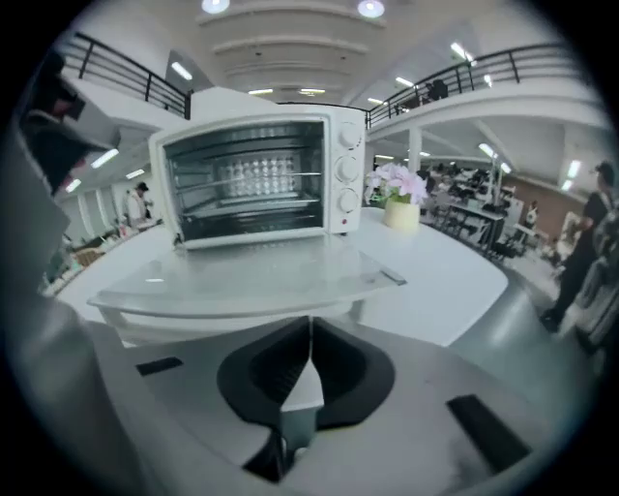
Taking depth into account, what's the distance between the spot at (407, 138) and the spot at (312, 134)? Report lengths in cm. Looks like 608.5 cm.
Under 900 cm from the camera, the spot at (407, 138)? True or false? true
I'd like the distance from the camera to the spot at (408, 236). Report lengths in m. Maybe 0.351 m.
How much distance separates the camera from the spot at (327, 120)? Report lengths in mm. Somewhere near 222 mm.
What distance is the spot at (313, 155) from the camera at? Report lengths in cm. The spot at (313, 155) sits about 31.5 cm away.
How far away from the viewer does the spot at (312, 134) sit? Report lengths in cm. Maybe 27.9 cm.
